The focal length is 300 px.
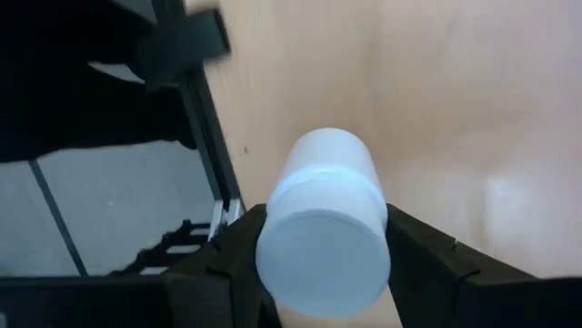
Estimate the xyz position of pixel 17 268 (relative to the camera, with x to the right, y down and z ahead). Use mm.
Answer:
(-1509, 562, 1605)

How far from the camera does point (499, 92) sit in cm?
12.2

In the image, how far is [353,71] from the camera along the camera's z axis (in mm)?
139

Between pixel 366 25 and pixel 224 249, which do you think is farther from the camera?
pixel 366 25

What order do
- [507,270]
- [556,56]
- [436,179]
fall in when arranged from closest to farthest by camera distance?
[507,270], [556,56], [436,179]

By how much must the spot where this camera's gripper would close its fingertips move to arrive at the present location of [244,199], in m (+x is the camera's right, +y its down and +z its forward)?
(-0.041, 0.003, 0.077)

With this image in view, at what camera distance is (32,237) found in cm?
146.2

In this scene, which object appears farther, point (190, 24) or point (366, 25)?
point (190, 24)

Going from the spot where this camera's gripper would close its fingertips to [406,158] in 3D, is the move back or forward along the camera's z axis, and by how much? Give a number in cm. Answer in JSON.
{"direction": "forward", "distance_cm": 3.5}

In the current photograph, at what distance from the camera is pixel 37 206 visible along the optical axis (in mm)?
1362

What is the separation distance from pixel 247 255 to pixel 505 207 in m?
0.128

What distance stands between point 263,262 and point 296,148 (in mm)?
54

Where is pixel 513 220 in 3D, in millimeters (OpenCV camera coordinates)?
(104, 26, 137)

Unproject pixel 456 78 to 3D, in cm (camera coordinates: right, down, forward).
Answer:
(7.1, -3.7, 12.6)

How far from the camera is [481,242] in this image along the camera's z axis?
145mm

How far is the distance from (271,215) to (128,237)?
1.373 m

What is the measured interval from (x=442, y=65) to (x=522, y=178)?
0.062m

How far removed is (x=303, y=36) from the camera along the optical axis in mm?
141

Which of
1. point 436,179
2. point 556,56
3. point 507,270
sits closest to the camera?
point 507,270

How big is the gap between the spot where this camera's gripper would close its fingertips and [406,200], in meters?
0.064

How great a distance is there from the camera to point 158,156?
1.033 metres

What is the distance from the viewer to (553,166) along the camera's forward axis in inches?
4.89

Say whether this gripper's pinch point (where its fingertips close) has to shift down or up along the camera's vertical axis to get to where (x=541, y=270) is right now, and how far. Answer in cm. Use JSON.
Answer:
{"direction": "down", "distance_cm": 3.1}

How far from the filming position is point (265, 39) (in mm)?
148

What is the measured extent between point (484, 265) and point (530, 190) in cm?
9.5

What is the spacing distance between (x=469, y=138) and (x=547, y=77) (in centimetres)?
3.5
